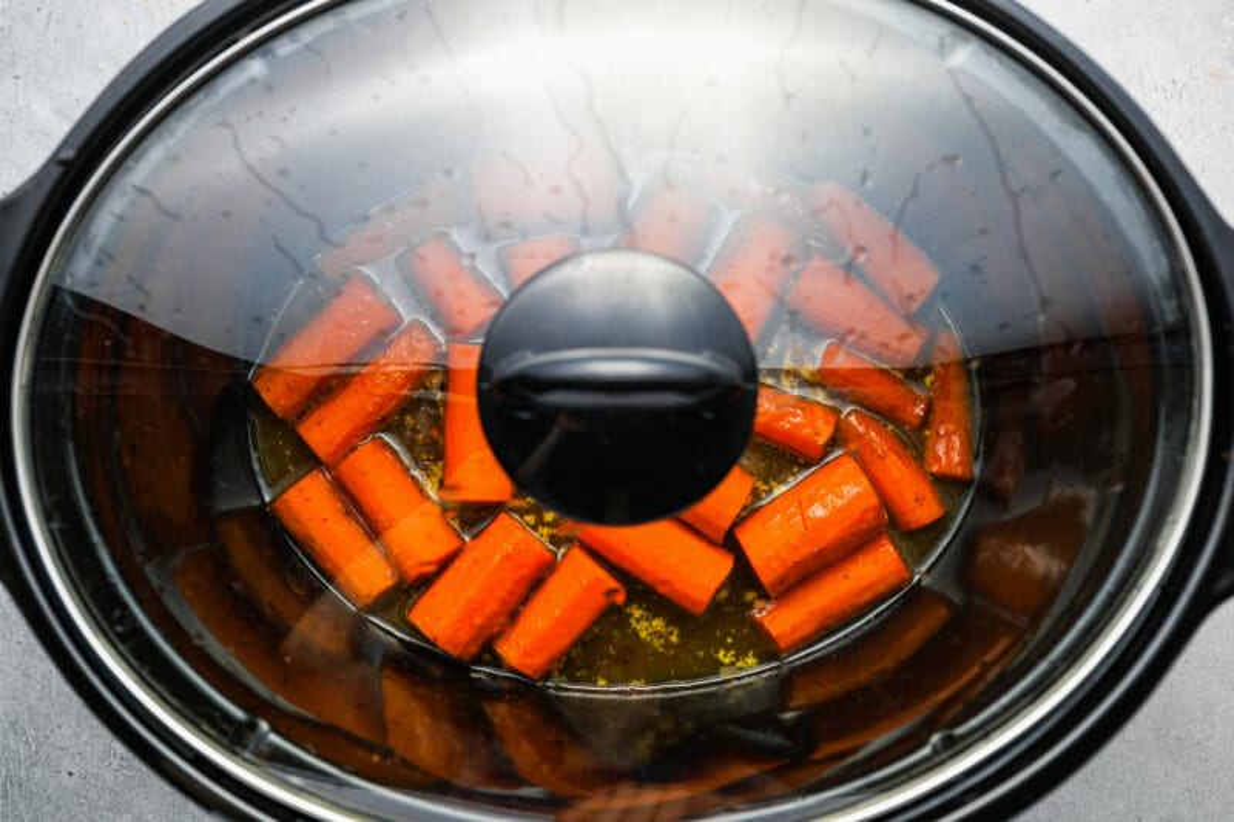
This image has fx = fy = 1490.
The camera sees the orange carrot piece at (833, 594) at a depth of 45.1 centimetres.
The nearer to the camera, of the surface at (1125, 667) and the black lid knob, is the black lid knob.
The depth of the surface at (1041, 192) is 40.2 centimetres.
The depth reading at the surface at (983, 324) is 42.0 centimetres.
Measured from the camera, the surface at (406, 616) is 44.4 centimetres away.
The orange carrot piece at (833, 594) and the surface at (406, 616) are 12.9 centimetres apart.
